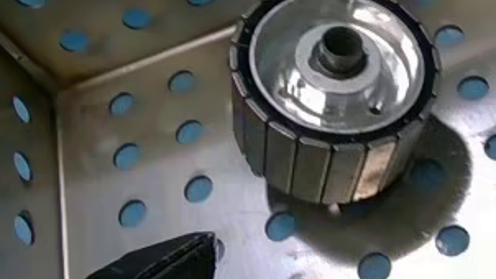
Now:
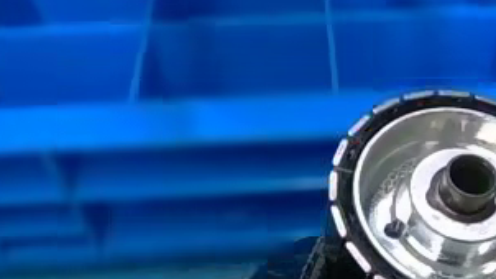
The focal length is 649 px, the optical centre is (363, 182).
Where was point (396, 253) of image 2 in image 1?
moved
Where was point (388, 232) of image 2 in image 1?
moved
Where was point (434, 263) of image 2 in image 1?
moved
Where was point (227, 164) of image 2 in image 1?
out of view
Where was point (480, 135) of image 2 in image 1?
moved
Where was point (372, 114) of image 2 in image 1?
moved
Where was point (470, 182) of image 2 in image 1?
on the gripper
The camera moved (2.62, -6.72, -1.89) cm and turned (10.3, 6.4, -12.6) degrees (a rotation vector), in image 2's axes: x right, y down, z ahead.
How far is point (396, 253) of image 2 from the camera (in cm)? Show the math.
Same point in image 1: it moved, so can't triangulate
Estimated depth ≈ 8.0 cm
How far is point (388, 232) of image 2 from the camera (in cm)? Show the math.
Same point in image 1: it moved, so can't triangulate
Estimated depth ≈ 8.2 cm
